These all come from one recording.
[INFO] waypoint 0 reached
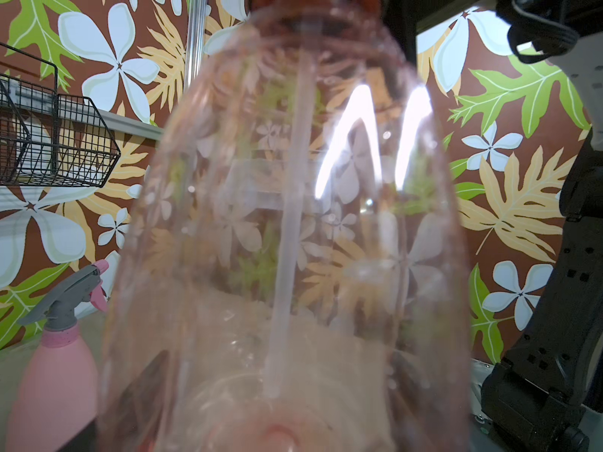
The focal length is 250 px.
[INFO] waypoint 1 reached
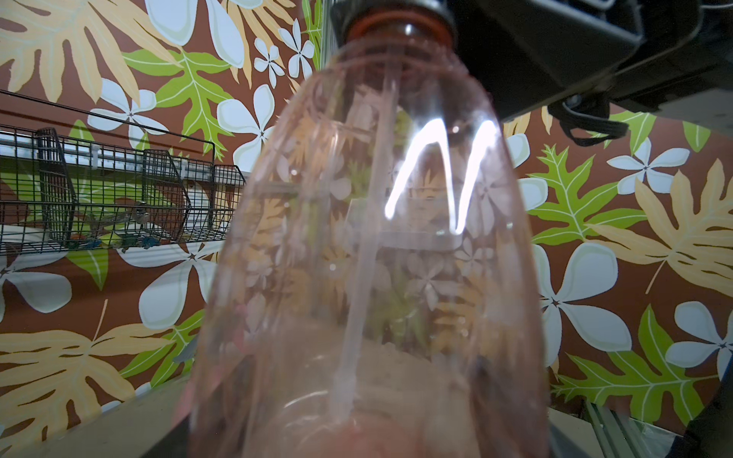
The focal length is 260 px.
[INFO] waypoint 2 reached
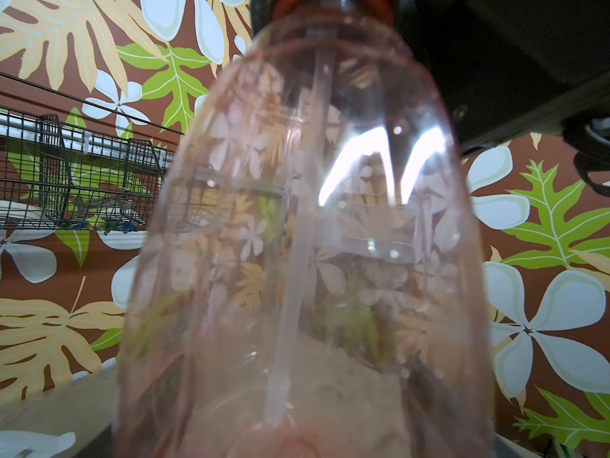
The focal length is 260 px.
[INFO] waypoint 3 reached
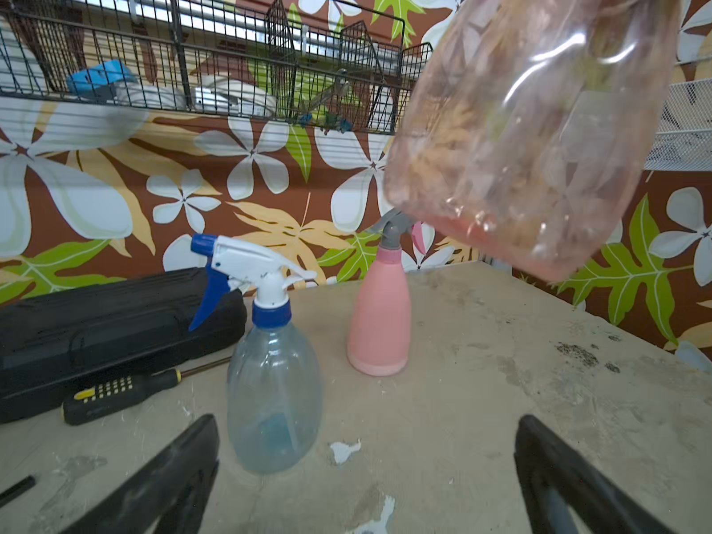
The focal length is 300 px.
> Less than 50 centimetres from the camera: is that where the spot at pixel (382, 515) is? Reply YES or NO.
YES
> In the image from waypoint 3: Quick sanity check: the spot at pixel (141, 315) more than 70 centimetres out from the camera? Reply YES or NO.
NO
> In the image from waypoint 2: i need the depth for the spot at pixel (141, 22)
44.6 centimetres
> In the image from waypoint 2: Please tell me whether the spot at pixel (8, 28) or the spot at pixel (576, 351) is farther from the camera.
the spot at pixel (576, 351)
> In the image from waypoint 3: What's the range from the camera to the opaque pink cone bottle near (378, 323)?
36.0 centimetres
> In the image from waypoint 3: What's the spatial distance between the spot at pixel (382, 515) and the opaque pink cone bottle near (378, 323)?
17.1 centimetres
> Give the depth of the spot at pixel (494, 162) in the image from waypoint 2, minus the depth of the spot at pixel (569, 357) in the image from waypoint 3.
11.1 centimetres
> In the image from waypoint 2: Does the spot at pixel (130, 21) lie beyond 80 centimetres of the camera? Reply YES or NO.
NO
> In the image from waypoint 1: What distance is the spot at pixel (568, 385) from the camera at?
55.0 centimetres
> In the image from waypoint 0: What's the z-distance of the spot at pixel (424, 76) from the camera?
58.4 centimetres
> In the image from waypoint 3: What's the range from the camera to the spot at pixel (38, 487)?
24.9 centimetres
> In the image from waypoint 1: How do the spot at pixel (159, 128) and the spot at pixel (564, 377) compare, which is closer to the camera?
the spot at pixel (159, 128)
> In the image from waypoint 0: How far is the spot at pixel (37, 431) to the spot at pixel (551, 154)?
88.6 centimetres
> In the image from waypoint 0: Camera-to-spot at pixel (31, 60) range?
36.1 centimetres
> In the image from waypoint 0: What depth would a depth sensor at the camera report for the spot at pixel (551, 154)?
55.3 centimetres
